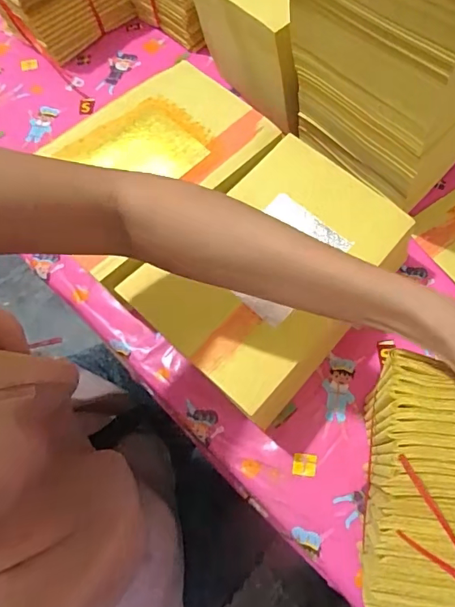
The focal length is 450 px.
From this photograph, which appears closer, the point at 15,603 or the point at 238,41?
the point at 15,603

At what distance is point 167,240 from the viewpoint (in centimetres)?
30.4

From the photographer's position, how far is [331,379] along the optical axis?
17.49 inches

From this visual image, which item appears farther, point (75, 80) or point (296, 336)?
point (75, 80)

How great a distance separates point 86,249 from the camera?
328 mm

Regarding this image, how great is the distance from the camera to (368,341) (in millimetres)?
446

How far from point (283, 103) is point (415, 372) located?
1.211 ft

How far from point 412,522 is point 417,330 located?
0.345 ft

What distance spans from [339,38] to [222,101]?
174 mm

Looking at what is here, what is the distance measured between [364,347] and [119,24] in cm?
58.6

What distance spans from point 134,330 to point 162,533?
200mm

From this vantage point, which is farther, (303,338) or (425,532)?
(303,338)

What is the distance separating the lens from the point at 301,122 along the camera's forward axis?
1.611ft

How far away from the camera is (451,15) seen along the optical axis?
0.807 ft

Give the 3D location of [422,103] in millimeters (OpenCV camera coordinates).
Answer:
(157, -163, 323)

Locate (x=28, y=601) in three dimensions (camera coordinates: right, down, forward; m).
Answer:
(-0.087, 0.137, 0.267)

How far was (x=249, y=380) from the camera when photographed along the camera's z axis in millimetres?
379

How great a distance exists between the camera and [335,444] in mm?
428

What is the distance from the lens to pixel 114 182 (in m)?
0.305

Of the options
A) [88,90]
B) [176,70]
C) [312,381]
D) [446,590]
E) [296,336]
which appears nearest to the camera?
[446,590]

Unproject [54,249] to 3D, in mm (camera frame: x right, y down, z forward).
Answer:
(-103, -38, 313)

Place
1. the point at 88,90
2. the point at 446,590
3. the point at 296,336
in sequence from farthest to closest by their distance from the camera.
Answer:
1. the point at 88,90
2. the point at 296,336
3. the point at 446,590

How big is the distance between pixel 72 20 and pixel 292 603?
3.846 feet
